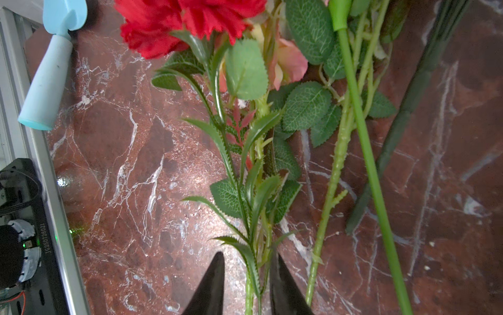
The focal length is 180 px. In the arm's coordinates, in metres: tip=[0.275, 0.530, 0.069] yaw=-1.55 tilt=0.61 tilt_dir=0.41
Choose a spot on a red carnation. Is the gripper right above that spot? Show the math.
Red carnation: pixel (190, 22)
Spot straight below the gripper: (263, 230)
Gap right in the picture: about -0.016 m
Gap up in the picture: about 0.100 m
Picture right, in the arm's axes = (cos(yaw), sin(yaw)) = (cos(-1.55), sin(-1.55)) = (0.021, -1.000)
Picture up, in the arm's axes = (-sin(yaw), cos(yaw)) = (1.000, 0.021)
Move = gap right * picture right + gap up * picture up = -0.016 * (0.021, -1.000) + 0.100 * (1.000, 0.021) = (0.100, 0.018) m
Goal = tip + move = (0.275, 0.530) + (0.100, 0.018) = (0.375, 0.548) m
Distance to move = sqrt(0.100^2 + 0.018^2) = 0.102 m
Lined up (within 0.02 m)? 0.102 >= 0.02, so no
